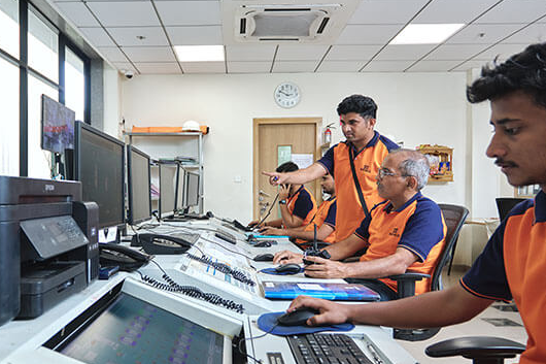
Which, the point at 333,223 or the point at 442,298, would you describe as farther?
the point at 333,223

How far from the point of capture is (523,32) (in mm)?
4922

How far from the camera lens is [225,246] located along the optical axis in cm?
218

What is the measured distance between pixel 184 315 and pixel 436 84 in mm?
6076

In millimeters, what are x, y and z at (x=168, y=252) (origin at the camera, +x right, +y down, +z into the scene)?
(-359, 240, 1442)

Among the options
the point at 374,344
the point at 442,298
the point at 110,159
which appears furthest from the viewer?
the point at 110,159

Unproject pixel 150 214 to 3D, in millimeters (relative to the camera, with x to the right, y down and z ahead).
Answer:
(-710, 193, 2452)

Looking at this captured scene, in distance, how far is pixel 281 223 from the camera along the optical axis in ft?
15.8

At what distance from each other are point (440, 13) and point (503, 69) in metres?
3.87

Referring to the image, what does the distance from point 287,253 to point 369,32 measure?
3.50m

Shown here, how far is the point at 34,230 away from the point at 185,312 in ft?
1.31

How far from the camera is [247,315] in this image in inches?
42.0

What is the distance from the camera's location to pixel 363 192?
285 centimetres

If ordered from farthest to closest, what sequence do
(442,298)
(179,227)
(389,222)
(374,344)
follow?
(179,227)
(389,222)
(442,298)
(374,344)

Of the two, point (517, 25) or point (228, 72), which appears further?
point (228, 72)

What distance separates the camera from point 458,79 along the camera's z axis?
248 inches

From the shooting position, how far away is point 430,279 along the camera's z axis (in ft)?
6.40

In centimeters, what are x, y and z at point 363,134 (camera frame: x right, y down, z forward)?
(56, -29, 282)

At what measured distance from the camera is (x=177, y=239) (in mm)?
1491

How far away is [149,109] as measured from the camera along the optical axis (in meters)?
6.08

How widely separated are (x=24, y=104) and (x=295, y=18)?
109 inches

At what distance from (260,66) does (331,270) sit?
455 centimetres

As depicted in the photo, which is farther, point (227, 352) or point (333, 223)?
point (333, 223)
